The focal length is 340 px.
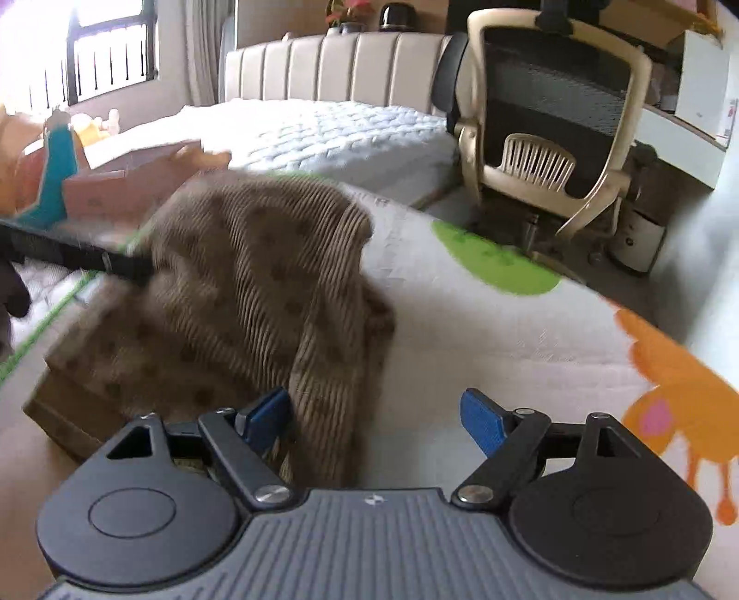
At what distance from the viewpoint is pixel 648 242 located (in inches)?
49.88

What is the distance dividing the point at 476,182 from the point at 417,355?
30.93 inches

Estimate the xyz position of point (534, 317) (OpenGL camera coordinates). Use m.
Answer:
(0.113, -0.004, -0.224)

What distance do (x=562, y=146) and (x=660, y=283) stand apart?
1.008m

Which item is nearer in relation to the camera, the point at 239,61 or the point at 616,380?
the point at 616,380

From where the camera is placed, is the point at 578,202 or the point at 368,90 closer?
the point at 578,202

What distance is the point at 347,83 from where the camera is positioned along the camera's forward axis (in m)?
1.232

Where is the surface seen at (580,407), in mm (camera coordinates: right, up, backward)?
(124, -58, -173)

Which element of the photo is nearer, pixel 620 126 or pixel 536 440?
pixel 536 440

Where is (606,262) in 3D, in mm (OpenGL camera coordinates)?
(1151, 243, -1405)

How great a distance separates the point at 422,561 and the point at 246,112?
151.4 cm

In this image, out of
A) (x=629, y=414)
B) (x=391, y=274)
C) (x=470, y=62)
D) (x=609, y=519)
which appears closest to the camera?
(x=609, y=519)

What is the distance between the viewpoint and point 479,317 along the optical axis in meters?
0.223

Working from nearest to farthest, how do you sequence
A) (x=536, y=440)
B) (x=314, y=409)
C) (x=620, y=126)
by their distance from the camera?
(x=536, y=440)
(x=314, y=409)
(x=620, y=126)

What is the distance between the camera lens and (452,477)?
0.143 metres

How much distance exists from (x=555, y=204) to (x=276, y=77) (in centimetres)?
144.1

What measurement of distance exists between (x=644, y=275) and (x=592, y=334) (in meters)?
1.712

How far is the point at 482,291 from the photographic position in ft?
0.790

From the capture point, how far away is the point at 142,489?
48 mm

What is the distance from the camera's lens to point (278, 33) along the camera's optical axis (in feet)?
4.847

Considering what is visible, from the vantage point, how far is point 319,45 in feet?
3.854

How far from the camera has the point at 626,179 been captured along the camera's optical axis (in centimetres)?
63.3

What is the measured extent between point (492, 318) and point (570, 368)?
0.210 feet
